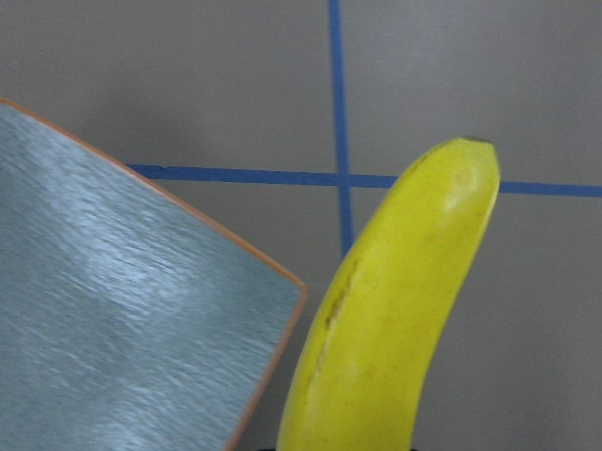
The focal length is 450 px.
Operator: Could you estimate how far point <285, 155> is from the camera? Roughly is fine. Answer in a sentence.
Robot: Looking through the camera, point <285, 155> is about 35 centimeters away.
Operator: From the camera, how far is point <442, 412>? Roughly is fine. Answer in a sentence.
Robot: Looking through the camera, point <442, 412> is about 34 centimeters away.
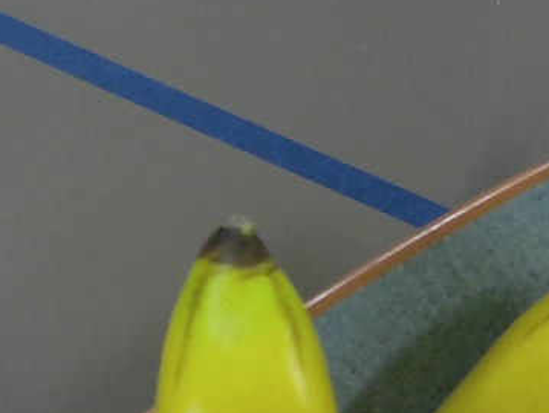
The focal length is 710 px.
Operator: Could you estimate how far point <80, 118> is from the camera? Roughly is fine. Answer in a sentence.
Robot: Looking through the camera, point <80, 118> is about 24 centimeters away.
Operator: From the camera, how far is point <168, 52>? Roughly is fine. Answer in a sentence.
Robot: Looking through the camera, point <168, 52> is about 24 centimeters away.
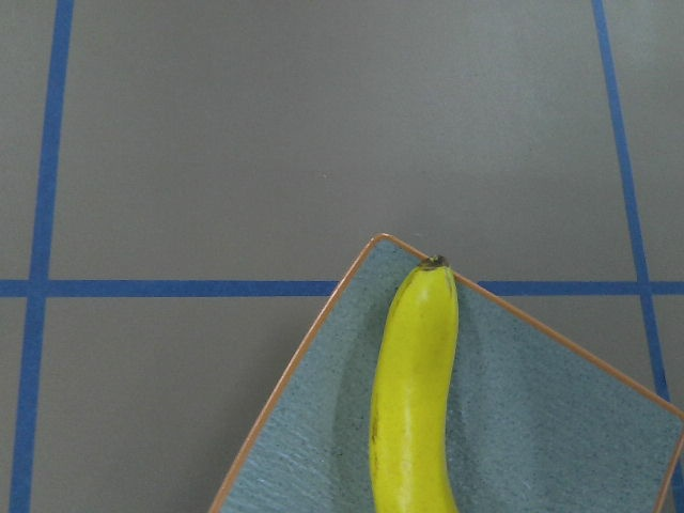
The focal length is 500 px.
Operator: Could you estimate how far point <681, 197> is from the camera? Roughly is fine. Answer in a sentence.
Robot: Looking through the camera, point <681, 197> is about 39 centimeters away.
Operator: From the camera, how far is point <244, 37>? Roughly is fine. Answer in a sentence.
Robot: Looking through the camera, point <244, 37> is about 34 centimeters away.
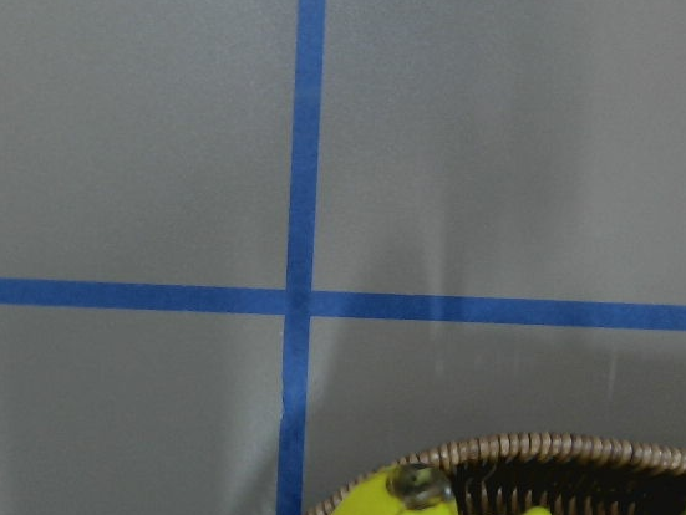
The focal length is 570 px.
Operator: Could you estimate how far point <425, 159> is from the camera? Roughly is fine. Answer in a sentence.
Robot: Looking through the camera, point <425, 159> is about 22 centimeters away.
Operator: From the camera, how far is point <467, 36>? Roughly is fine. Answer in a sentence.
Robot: Looking through the camera, point <467, 36> is about 21 centimeters away.
